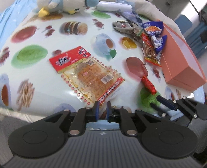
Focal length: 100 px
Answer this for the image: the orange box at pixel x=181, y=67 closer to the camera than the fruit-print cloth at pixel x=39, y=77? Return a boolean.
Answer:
false
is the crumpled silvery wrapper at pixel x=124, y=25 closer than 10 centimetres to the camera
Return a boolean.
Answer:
false
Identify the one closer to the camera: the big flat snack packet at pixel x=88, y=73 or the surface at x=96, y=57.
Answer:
big flat snack packet at pixel x=88, y=73
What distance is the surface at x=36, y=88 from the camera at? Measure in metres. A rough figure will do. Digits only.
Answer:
0.17
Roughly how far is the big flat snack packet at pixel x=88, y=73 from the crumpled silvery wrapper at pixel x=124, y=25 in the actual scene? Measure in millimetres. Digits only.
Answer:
272
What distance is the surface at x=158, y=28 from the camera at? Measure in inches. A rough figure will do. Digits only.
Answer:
14
